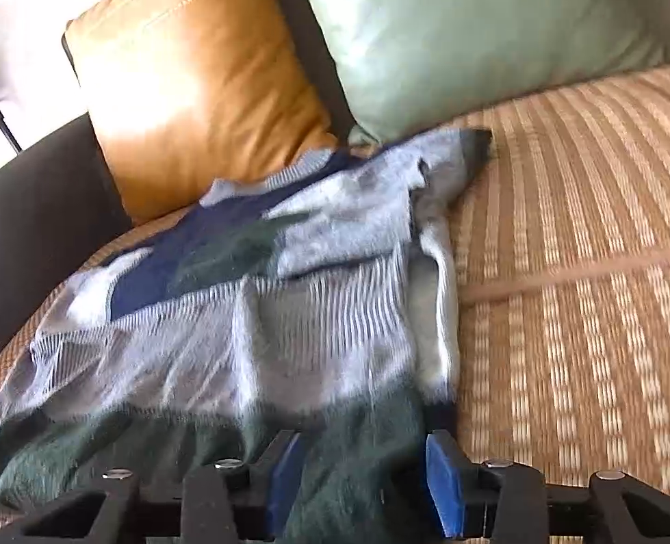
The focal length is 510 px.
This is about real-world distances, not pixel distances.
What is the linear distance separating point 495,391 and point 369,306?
8.6cm

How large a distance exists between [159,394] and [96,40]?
0.62m

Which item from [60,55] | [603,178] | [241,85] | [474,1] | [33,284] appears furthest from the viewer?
[60,55]

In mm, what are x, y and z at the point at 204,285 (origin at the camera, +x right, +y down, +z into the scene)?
(-96, 9, 367)

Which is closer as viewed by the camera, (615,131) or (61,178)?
(615,131)

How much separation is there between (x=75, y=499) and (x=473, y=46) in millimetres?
502

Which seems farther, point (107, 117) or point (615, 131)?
point (107, 117)

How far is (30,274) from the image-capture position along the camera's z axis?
2.414 feet

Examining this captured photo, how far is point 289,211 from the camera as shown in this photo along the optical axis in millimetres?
407

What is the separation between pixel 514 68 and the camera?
0.46 meters

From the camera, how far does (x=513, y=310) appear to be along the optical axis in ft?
0.76

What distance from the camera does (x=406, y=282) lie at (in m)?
0.26

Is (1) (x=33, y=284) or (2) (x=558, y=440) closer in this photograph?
(2) (x=558, y=440)

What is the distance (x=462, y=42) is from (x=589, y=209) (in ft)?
0.90

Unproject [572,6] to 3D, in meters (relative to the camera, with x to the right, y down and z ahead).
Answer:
(0.220, -0.263, 0.402)

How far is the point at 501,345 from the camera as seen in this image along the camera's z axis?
0.709 ft

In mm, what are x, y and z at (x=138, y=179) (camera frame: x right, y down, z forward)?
(-299, -146, 730)

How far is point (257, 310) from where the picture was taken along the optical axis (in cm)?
30.5

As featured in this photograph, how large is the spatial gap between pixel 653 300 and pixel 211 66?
550 mm

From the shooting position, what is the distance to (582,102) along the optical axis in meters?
0.41

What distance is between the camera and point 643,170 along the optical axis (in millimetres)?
275

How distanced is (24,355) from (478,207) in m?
0.45

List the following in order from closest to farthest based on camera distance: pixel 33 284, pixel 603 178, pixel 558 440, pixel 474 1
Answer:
pixel 558 440 < pixel 603 178 < pixel 474 1 < pixel 33 284
